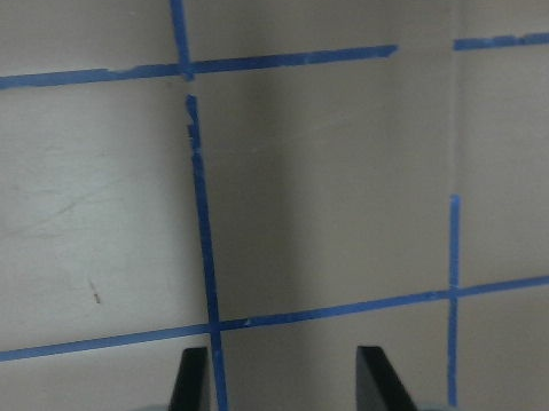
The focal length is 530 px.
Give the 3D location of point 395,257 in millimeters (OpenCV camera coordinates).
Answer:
(114, 49, 511)

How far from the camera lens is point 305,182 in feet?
1.571

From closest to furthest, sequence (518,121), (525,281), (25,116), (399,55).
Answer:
(25,116) → (399,55) → (518,121) → (525,281)

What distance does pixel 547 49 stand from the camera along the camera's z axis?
476 millimetres

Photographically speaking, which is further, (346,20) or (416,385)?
(416,385)

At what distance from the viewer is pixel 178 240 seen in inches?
18.79

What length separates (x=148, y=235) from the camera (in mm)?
472

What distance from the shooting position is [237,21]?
43.2 centimetres

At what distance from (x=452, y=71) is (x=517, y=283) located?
0.726 ft

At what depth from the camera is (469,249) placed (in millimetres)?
520

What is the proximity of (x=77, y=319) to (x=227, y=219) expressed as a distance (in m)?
0.168

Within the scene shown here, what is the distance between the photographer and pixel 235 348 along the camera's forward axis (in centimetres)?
51.5

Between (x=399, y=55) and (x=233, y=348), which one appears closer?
(x=399, y=55)

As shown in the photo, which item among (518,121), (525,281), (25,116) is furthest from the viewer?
(525,281)

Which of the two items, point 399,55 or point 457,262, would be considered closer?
point 399,55

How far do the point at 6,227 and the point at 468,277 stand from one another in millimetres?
431

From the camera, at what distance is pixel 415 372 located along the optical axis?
550 millimetres

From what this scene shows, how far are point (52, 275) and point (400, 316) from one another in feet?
1.086

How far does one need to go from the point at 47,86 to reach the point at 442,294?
1.345 ft

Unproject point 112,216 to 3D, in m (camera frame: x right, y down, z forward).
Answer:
(-0.143, 0.010, 0.463)

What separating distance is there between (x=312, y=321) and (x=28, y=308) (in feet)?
0.868

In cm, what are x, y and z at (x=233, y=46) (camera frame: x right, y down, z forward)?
(-3.4, -13.3, 43.7)

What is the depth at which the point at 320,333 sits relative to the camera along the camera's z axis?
20.59 inches
